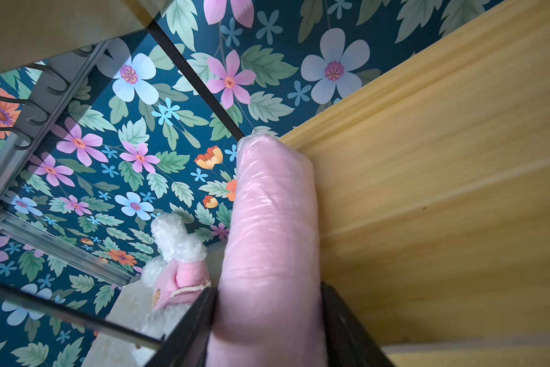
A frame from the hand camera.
Please estimate the fingertips' distance from the pink roll. Measure in centimeters. Roughly is fine.

about 2 cm

